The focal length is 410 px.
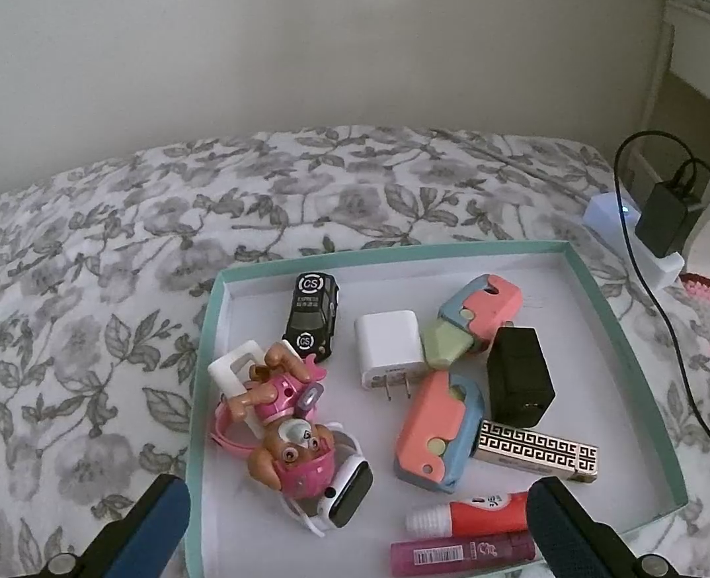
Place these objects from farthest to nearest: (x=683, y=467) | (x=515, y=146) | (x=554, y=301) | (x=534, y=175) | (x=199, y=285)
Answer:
1. (x=515, y=146)
2. (x=534, y=175)
3. (x=199, y=285)
4. (x=554, y=301)
5. (x=683, y=467)

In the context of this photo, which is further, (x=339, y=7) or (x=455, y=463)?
(x=339, y=7)

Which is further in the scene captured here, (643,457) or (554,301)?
(554,301)

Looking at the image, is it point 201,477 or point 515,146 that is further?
point 515,146

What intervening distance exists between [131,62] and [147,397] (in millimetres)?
539

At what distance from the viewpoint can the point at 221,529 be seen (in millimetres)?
198

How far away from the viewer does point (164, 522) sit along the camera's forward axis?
7.9 cm

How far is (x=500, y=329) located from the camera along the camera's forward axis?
0.790 ft

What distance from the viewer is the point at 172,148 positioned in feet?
1.826

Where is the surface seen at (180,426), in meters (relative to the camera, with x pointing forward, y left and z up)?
(0.249, 0.121, -0.090)

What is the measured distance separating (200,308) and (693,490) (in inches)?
16.17

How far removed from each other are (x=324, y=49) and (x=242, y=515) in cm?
55.7

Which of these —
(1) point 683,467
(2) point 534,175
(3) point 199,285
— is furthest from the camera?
(2) point 534,175

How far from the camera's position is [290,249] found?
0.360 m

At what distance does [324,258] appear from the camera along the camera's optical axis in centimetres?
31.0

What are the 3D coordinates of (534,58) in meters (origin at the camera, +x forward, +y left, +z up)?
(0.477, -0.250, 0.341)

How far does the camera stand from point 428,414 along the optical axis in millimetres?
221

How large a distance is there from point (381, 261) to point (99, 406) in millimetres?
249

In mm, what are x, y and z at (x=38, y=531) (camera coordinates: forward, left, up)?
(188, 233, -161)

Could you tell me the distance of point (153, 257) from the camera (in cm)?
36.5

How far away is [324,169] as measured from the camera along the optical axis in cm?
45.9

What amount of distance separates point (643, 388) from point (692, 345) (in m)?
0.119

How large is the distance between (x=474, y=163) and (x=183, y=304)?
35.8 centimetres
